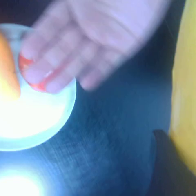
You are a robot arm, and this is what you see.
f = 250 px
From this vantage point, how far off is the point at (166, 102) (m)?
About 0.519 m
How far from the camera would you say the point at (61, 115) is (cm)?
About 41.9 cm
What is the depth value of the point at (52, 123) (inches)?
About 16.3 in
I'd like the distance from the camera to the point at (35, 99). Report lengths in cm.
About 40.2 cm
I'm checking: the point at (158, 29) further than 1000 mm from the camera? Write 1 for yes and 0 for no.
0
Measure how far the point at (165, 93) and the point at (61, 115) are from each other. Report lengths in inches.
About 9.1 in
